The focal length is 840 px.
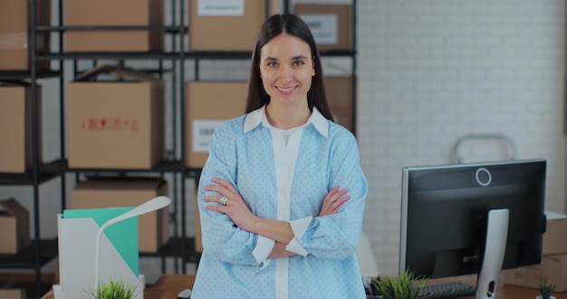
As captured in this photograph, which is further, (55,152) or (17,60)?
(55,152)

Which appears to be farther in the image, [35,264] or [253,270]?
[35,264]

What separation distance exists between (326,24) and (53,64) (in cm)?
188

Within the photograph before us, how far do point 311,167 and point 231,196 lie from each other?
0.22 metres

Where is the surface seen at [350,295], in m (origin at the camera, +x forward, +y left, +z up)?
(2.25, -0.18, -0.39)

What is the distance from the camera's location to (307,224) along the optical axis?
2182 mm

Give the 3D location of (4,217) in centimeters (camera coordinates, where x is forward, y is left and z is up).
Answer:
(390, 130, -31)

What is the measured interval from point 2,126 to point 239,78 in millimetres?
1944

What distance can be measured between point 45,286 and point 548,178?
3264 millimetres

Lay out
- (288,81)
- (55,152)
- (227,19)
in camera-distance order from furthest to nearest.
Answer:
(55,152) > (227,19) > (288,81)

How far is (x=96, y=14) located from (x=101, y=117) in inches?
18.6

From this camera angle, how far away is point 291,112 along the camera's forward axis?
226 cm

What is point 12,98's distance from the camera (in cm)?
387

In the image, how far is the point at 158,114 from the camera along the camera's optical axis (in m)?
3.91

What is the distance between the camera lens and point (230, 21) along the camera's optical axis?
3.77 m

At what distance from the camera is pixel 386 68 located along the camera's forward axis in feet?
18.1

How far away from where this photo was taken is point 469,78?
5.52 meters

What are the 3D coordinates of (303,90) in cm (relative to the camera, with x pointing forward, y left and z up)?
(221, -5, 16)

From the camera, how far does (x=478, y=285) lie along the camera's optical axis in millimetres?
2559

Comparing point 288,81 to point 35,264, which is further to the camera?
point 35,264

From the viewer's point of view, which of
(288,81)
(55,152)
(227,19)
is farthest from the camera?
(55,152)

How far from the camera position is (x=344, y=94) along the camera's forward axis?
4.18 meters

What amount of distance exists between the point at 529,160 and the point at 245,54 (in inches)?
62.0
